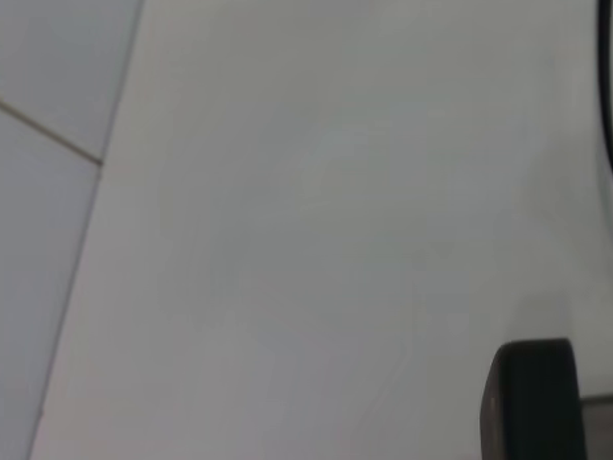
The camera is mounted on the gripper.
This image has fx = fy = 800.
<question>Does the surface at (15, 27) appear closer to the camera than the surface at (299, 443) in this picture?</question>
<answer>no</answer>
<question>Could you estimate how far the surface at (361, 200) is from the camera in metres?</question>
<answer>~0.350 m</answer>
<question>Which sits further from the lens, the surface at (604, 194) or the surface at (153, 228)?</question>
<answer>the surface at (153, 228)</answer>
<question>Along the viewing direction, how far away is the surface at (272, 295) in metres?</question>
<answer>~0.359 m</answer>
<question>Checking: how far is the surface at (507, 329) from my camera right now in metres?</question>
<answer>~0.284 m</answer>
